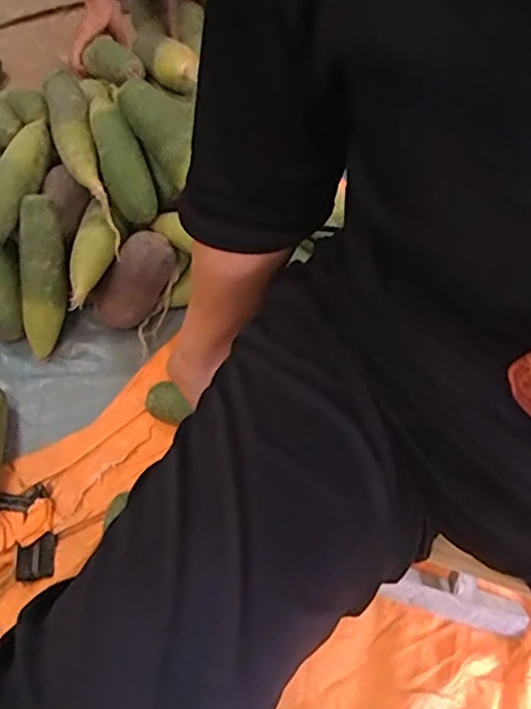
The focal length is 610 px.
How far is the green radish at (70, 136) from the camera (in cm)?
80.0
